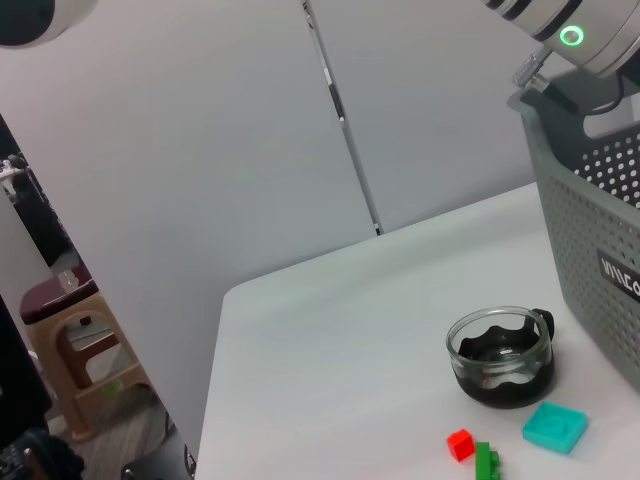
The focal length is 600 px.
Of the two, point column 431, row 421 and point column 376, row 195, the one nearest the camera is point column 431, row 421.
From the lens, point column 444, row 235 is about 0.749 m away.
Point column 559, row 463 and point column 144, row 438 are 1.656 m apart.
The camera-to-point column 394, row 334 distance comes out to 0.593 m.
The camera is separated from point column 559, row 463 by 0.398 m.
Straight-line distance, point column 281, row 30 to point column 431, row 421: 0.467 m.
